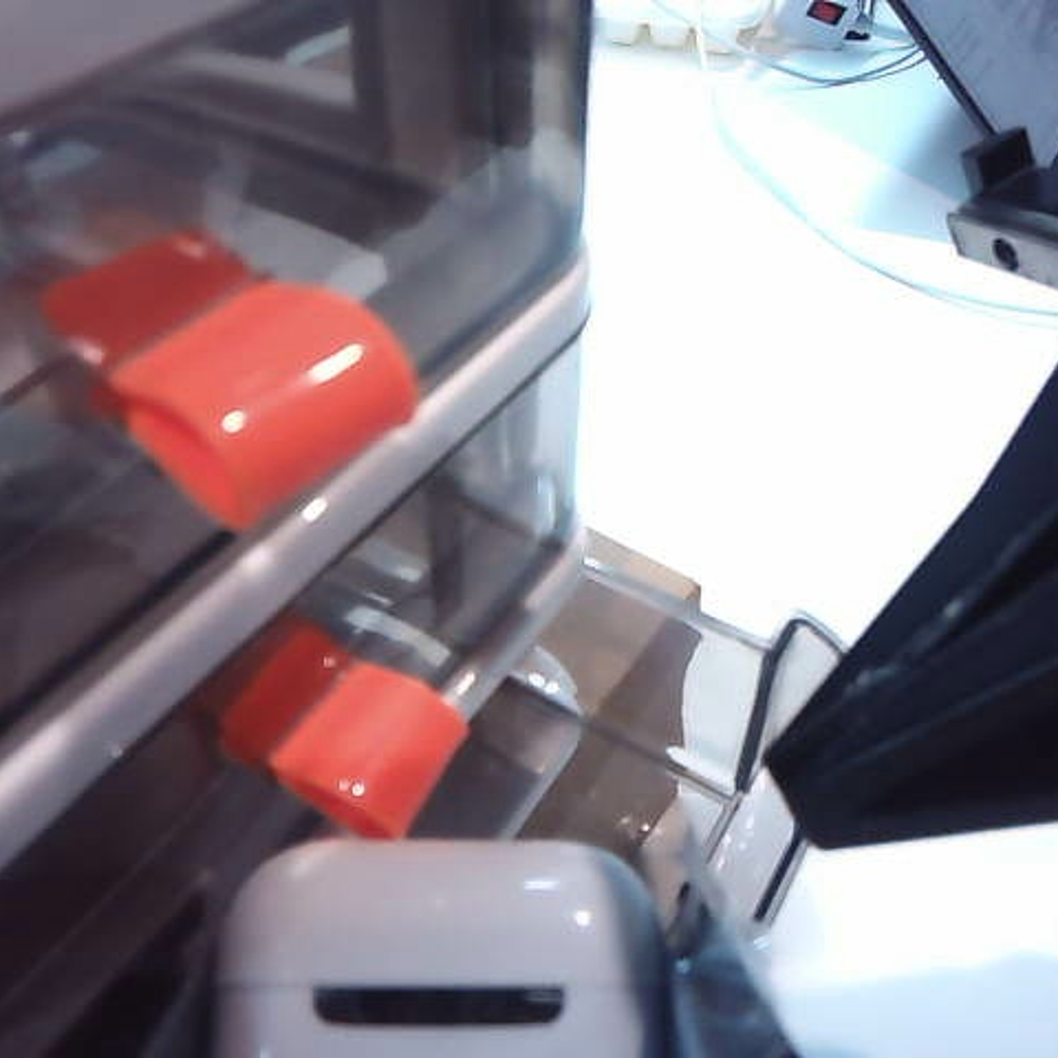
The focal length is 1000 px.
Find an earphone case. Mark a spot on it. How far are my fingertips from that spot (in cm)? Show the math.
Where the fingertips would meet: at (445, 932), depth ≈ 9.5 cm
Earphone case: at (437, 959), depth ≈ 8.7 cm
Ahead = object depth - fingertip depth = 8.7 - 9.5 = -0.8 cm
Right of the fingertips ≈ 0.0 cm
Down from the fingertips ≈ -0.1 cm
Distance = √(ahead² + right² + down²) = √((-0.8)² + 0.0² + (-0.1)²) = 0.8 cm
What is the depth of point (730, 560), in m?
0.348
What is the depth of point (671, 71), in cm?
62.5
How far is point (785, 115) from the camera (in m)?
0.576
